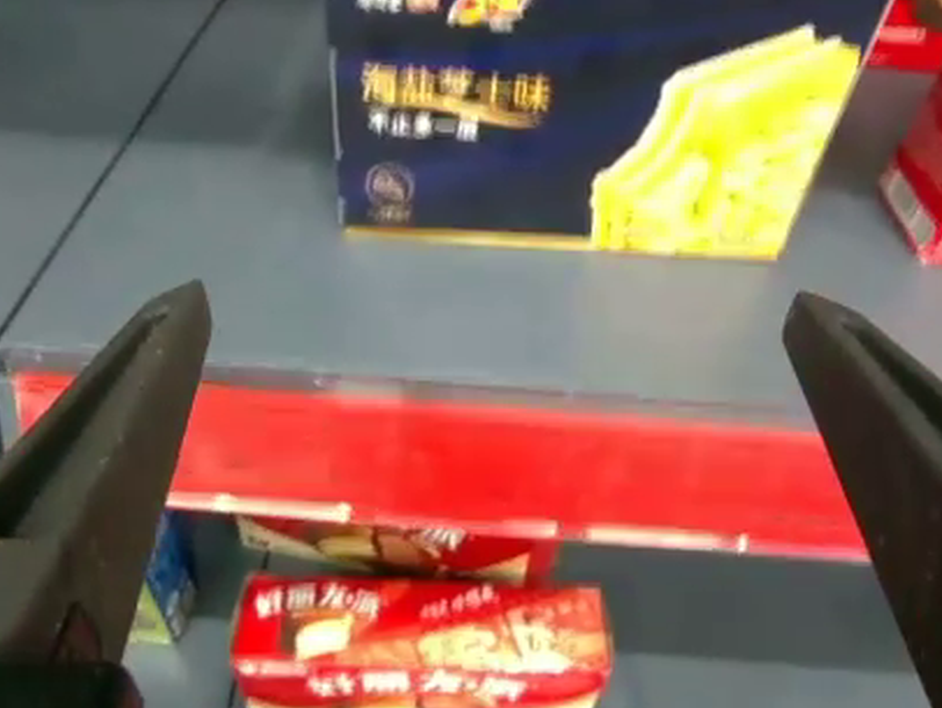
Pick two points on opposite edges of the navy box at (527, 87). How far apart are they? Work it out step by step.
Actual span ≈ 15.8 cm
Edge pixels: (335, 87), (850, 87)
Span in the image = 850 - 335 = 515 px
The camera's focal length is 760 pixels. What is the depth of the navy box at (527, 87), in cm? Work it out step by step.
Distance from the camera = focal length * actual span / span in the image = 760 * 15.8 / 515 = 23.3 cm
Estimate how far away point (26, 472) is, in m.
0.082
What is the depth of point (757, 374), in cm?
23.8
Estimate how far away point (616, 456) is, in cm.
22.9
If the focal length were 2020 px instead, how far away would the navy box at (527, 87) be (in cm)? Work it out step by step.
Distance from the camera = focal length * actual span / span in the image = 2020 * 15.8 / 515 = 62.0 cm
